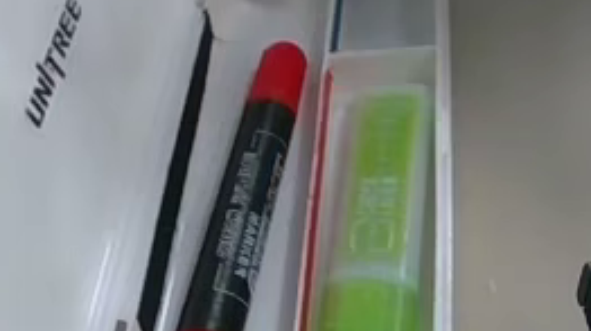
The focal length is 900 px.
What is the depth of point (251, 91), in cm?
28.3
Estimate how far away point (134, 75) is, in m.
0.281
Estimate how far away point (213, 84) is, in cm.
30.1
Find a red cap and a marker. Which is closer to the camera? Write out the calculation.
Red cap: pixel (278, 82), depth ≈ 28.0 cm
Marker: pixel (228, 264), depth ≈ 24.1 cm
Comparison: 24.1 < 28.0
Closer: marker
